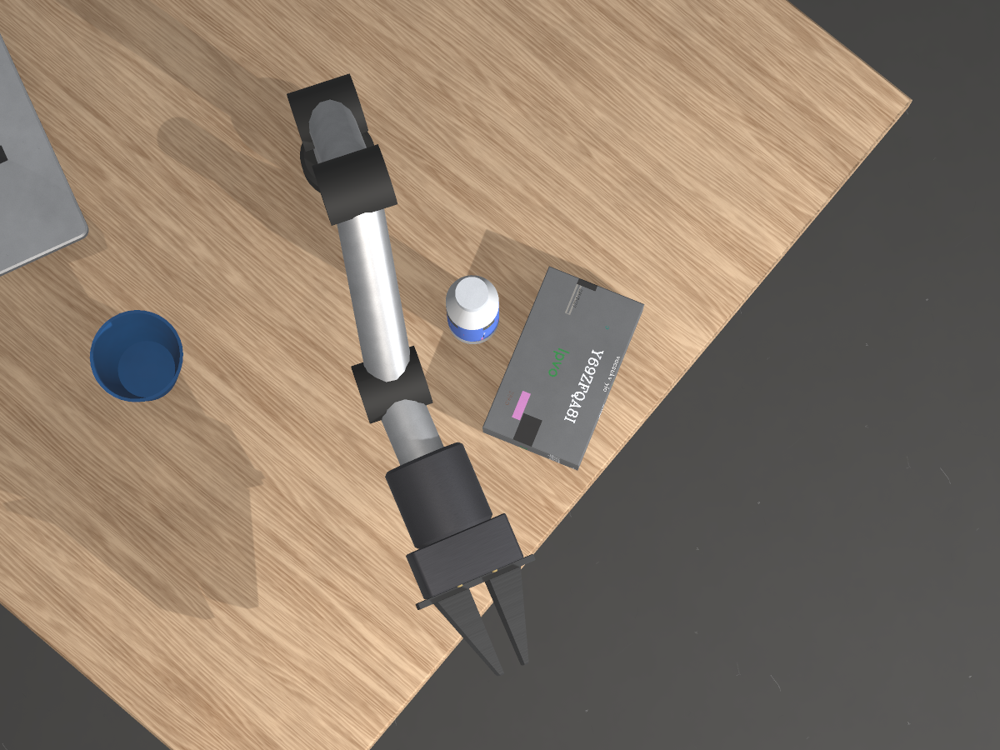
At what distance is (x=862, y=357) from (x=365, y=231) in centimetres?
110.9

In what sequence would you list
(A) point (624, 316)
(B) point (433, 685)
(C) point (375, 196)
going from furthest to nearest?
(B) point (433, 685) > (A) point (624, 316) > (C) point (375, 196)

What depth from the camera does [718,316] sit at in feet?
8.84

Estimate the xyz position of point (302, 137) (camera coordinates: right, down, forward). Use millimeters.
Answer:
(-174, -210, 2508)

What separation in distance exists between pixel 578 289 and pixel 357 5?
0.36m

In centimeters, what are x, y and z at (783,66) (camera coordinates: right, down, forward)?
(27.3, -29.7, 273.2)

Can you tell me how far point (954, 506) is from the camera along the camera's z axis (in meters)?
3.35

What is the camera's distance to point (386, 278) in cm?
244.4

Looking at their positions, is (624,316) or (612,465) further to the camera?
(612,465)

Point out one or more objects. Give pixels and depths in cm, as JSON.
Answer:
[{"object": "box", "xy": [562, 368], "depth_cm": 264.8}]

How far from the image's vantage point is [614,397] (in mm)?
2680

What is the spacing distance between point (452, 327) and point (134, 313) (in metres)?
0.29

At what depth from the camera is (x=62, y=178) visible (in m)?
2.70

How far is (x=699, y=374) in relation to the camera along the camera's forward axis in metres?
3.37

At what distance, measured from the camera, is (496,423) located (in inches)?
103.91

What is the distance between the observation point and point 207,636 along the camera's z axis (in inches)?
104.13

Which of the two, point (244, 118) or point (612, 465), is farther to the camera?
point (612, 465)

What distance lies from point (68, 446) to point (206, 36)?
1.367 ft
